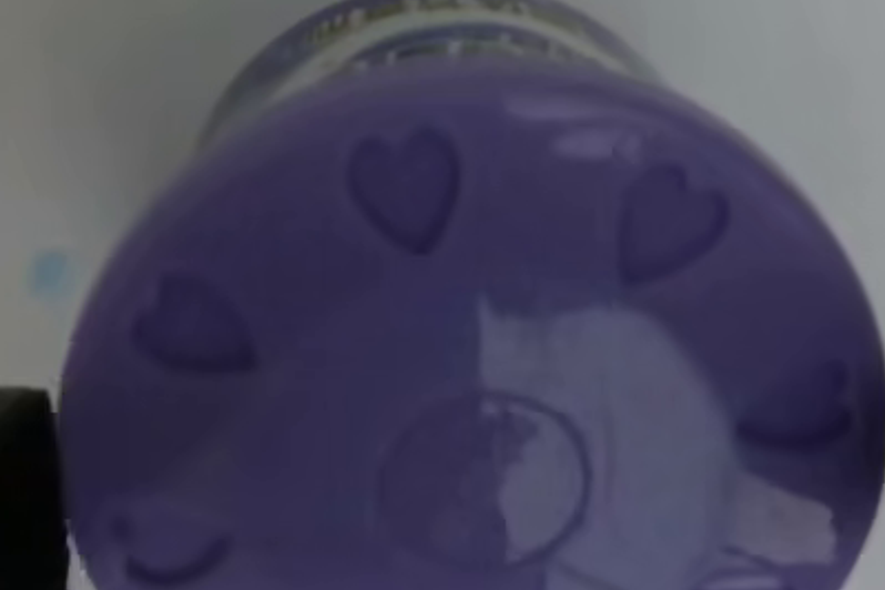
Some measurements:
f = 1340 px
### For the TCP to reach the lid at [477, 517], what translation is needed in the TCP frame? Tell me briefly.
Looks like 1 millimetre left, 0 millimetres down and 12 millimetres back.

